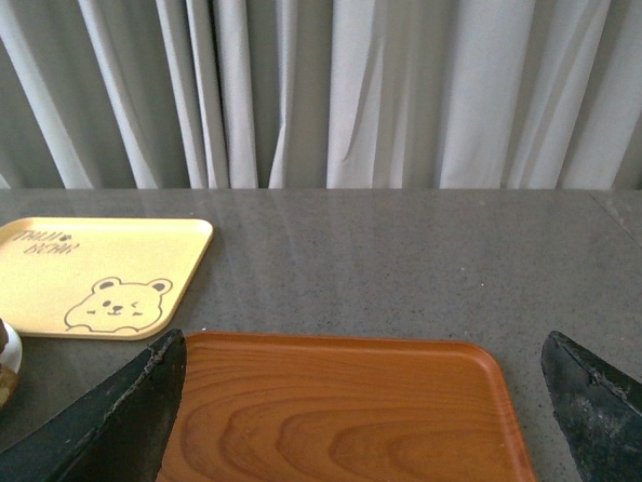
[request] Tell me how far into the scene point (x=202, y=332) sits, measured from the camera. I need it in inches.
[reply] It's roughly 16.5 inches from the lens.
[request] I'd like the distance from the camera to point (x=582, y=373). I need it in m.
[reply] Around 0.084 meters.
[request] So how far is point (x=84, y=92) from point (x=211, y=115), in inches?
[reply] I'd say 8.4 inches.
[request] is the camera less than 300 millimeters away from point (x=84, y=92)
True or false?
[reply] false
